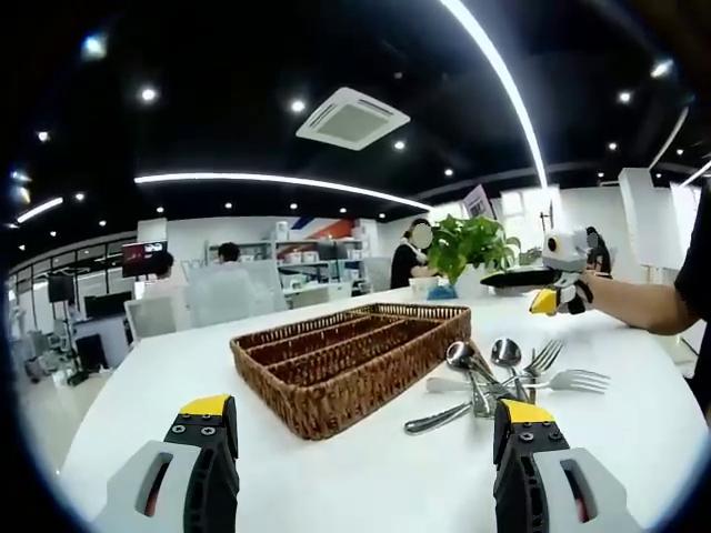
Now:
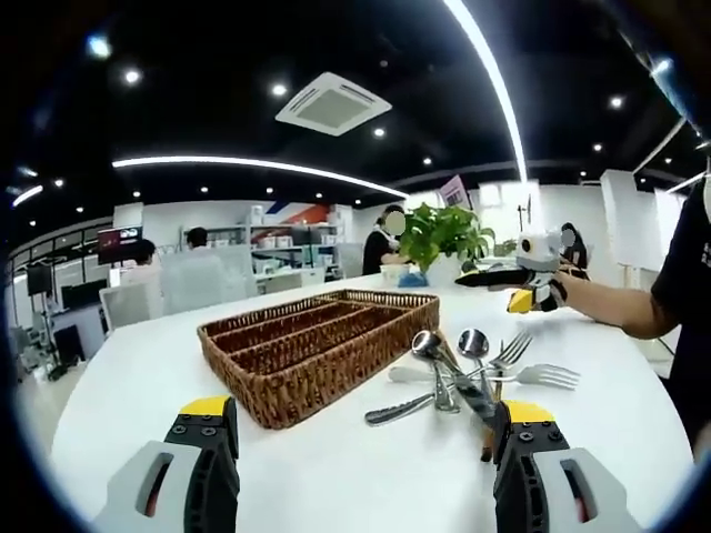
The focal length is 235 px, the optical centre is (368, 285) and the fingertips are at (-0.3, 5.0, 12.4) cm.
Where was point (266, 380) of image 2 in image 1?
[307, 391]
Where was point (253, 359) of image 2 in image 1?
[290, 371]
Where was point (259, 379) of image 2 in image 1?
[300, 390]
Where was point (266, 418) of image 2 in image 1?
[305, 429]
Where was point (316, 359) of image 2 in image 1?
[356, 370]
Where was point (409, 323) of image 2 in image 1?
[443, 335]
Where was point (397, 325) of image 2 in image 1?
[432, 337]
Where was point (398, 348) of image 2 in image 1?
[433, 359]
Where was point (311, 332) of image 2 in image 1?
[347, 345]
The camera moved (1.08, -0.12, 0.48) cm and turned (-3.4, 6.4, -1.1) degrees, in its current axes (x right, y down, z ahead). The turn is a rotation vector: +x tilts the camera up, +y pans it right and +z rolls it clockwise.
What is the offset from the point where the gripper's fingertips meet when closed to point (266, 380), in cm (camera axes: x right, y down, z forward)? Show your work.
Match in image 1: (307, 391)
Lens distortion: too large to triangulate
Depth ~ 15.1 cm
Right of the camera ~ -7.5 cm
Down from the camera ~ 6.9 cm
From the fingertips = (right, down, depth) - fingertips = (-7.5, 6.9, 15.1) - (-0.3, 5.0, 12.4) = (-7.2, 1.9, 2.7) cm
Would closing now pinch that exact spot? no
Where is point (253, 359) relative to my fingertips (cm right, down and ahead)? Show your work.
Match in image 1: (290, 371)
Lens distortion: too large to triangulate
Depth ~ 22.4 cm
Right of the camera ~ -12.4 cm
Down from the camera ~ 7.9 cm
From the fingertips = (right, down, depth) - fingertips = (-12.4, 7.9, 22.4) - (-0.3, 5.0, 12.4) = (-12.1, 2.9, 10.0) cm
Would closing now pinch that exact spot? no
